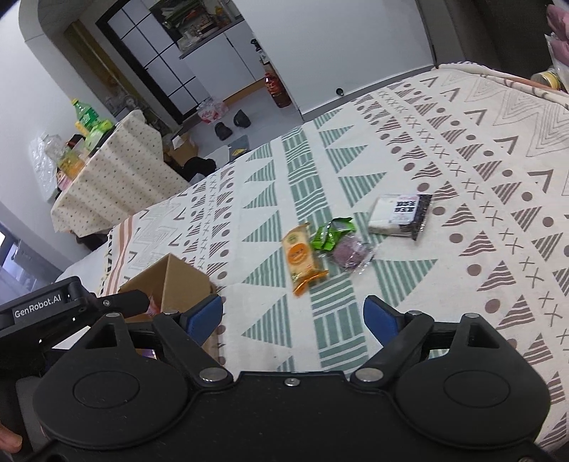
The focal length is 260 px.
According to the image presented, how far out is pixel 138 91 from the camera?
2514mm

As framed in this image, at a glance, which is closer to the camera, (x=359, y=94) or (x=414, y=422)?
(x=414, y=422)

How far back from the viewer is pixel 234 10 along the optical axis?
2.014 metres

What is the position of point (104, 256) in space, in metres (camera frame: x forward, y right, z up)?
(0.683, -0.586, -0.069)

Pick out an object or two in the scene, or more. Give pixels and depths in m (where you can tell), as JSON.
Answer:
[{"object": "clear-wrapped purple snack", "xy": [350, 254]}, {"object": "black-and-white packet", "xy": [399, 215], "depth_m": 0.288}, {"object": "orange cracker packet", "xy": [302, 258], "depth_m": 0.330}, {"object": "green wrapper", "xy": [330, 235], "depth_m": 0.325}]

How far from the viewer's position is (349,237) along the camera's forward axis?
1.029ft

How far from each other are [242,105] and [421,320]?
8.443ft

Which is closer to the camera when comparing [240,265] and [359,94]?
[240,265]

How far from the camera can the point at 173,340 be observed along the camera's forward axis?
7.0cm

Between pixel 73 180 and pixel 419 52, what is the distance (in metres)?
1.820

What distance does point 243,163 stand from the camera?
0.602 metres

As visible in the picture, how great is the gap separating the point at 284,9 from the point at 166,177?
1008mm

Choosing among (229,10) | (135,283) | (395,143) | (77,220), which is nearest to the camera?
(135,283)

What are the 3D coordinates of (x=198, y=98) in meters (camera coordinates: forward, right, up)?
(2.794, -1.130, 1.652)

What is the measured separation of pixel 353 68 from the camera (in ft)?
4.115

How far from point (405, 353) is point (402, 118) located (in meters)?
0.460

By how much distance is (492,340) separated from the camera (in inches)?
2.44

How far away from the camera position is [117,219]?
0.807 m
